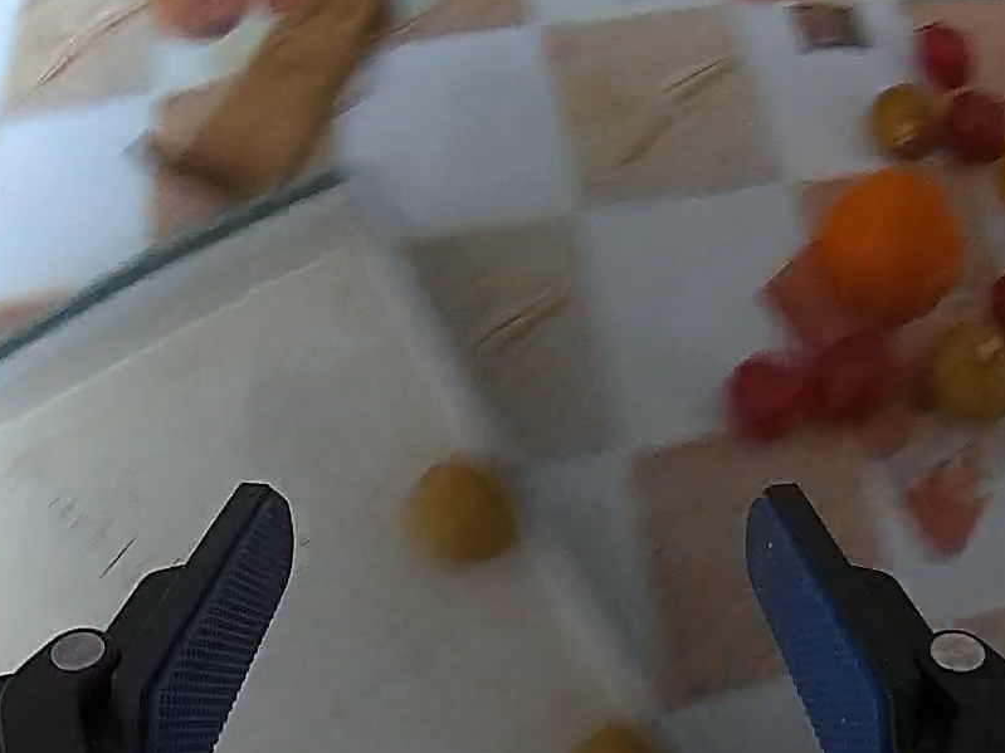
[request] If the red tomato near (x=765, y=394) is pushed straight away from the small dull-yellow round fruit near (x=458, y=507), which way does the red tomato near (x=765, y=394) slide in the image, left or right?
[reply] Right.
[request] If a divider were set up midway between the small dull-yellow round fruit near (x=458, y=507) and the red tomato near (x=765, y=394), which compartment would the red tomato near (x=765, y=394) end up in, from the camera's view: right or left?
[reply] Right.
